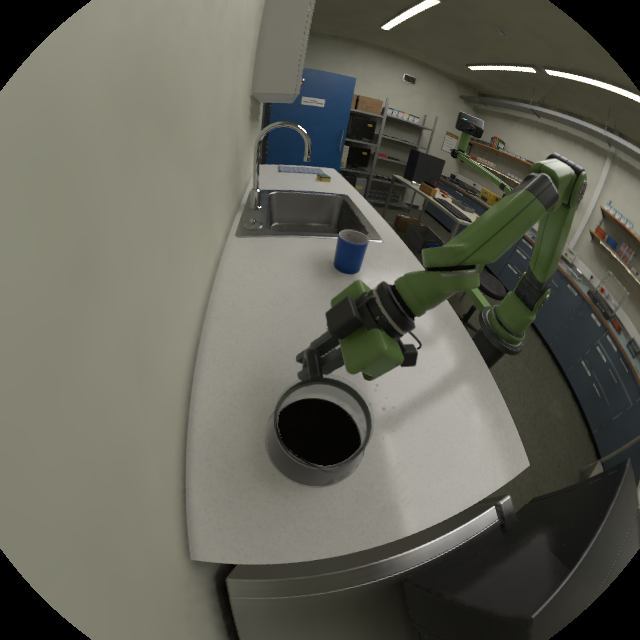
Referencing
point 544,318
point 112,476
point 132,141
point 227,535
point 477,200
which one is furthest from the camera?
point 477,200

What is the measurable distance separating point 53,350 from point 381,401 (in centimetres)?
42.0

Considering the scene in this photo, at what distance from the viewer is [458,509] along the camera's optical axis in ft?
0.80

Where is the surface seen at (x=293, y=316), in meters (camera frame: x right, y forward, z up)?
(-0.055, 0.485, 0.007)

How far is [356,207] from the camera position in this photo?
99.7cm

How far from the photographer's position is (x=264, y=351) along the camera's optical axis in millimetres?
417

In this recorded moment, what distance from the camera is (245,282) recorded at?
1.771 ft

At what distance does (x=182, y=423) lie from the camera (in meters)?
0.28

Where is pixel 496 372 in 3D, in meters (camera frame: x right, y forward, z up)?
(1.506, 1.597, -0.448)

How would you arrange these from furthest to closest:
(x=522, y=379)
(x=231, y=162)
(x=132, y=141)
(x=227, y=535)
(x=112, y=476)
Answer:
(x=522, y=379), (x=231, y=162), (x=227, y=535), (x=132, y=141), (x=112, y=476)

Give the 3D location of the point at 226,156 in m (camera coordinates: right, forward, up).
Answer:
(-0.267, 0.527, 0.466)

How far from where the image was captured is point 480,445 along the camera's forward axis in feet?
1.06

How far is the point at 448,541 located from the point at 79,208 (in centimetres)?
63.6

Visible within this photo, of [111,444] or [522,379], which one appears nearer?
[111,444]

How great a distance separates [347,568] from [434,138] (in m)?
5.17

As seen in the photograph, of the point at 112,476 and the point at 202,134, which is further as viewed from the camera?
the point at 202,134

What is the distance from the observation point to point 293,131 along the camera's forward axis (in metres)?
2.32

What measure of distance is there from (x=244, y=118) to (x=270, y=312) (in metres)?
0.85

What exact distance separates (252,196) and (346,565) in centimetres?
109.9

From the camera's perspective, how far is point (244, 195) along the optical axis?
3.199 feet

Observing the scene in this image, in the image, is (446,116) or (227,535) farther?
(446,116)

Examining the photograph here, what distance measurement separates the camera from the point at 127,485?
122 mm

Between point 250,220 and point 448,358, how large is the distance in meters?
0.71
